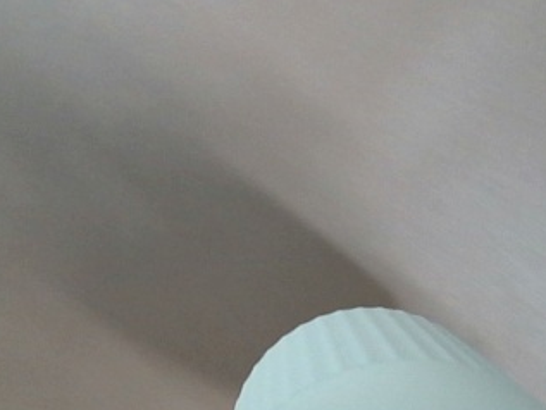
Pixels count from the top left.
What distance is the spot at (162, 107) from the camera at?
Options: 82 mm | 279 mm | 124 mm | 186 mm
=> 279 mm
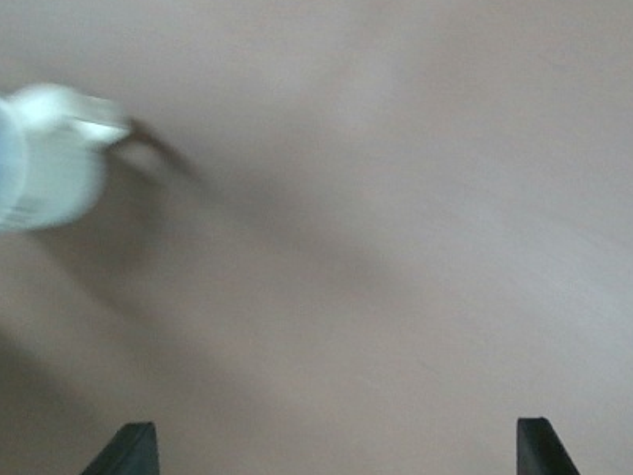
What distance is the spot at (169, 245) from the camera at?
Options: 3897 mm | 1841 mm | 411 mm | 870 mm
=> 411 mm
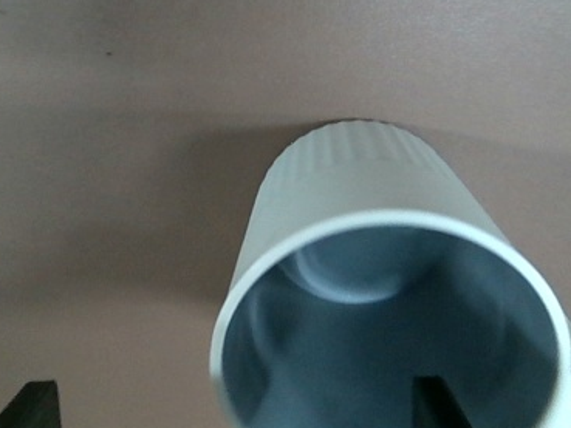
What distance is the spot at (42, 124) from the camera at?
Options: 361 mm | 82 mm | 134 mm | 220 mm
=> 220 mm
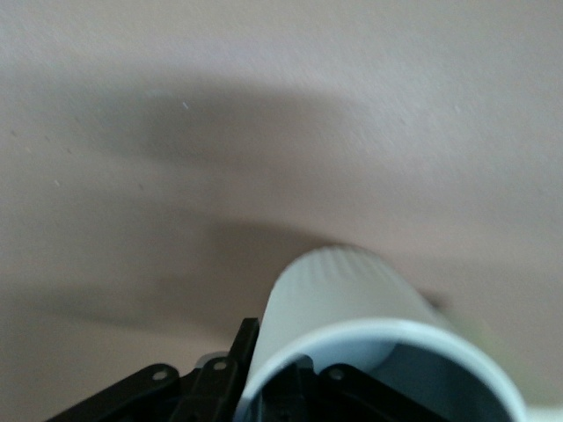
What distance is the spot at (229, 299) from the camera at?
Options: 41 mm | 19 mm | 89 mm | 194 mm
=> 194 mm
